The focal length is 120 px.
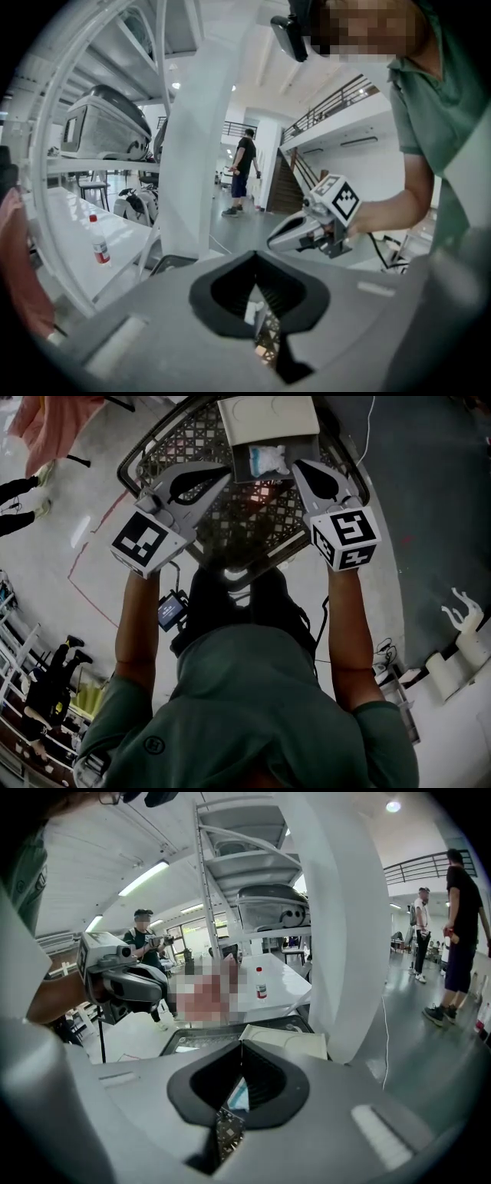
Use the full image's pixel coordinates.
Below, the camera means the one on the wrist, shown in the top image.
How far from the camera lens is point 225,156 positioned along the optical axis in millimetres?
6158

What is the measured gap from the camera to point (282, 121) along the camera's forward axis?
6075 millimetres

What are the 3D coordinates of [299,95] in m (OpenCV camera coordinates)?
(2.743, -5.651, 4.966)

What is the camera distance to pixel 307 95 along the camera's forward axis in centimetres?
476.6

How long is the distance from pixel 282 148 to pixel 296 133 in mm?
1129

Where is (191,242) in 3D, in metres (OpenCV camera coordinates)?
(-0.298, 0.239, 0.524)

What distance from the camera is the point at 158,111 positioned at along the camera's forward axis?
4.265 m

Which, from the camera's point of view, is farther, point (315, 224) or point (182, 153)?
point (182, 153)

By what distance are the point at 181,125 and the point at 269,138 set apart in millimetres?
2764

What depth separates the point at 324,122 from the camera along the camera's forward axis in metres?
2.782

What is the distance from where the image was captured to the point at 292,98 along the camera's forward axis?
17.661 ft

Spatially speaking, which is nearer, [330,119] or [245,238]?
[245,238]

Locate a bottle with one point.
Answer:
(98, 247)

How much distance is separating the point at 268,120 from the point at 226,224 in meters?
6.849

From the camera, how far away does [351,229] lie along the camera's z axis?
0.180m

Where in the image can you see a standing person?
(244, 172)

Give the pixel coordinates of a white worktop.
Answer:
(69, 221)

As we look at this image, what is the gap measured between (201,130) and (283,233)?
0.503 metres

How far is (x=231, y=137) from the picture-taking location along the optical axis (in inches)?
218.44

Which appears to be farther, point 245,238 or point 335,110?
point 335,110
